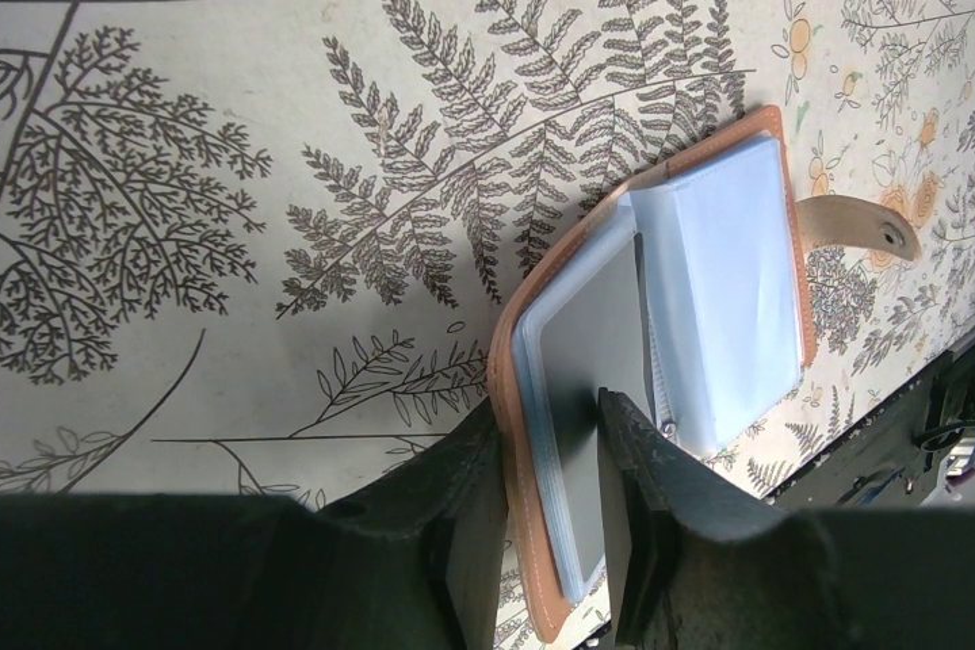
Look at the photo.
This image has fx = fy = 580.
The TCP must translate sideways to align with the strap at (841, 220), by 0.110m to the right.
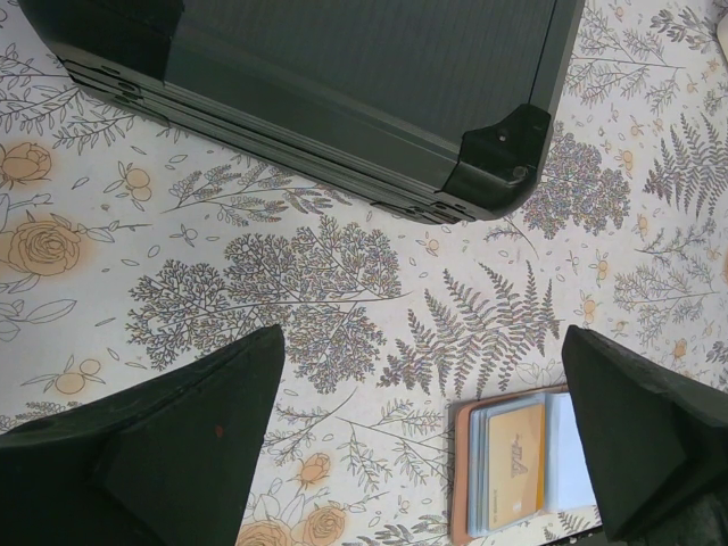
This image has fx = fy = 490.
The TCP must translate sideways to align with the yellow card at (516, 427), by 0.063m to the right.
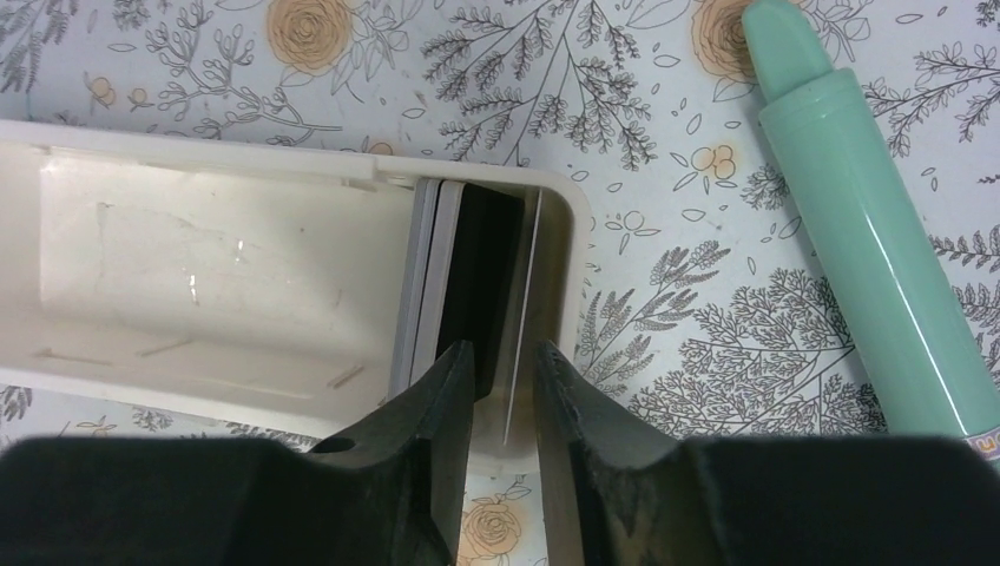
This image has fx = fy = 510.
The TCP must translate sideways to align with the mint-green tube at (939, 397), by 0.150m to the right.
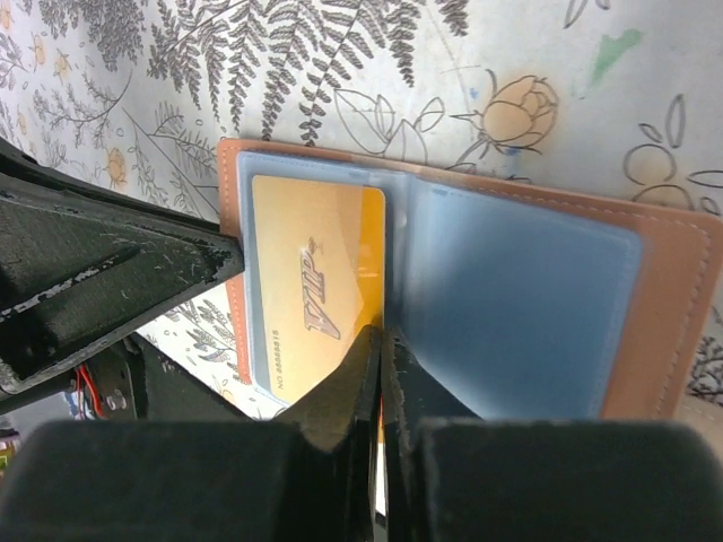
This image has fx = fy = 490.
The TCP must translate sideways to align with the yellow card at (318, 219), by 0.020m to the left.
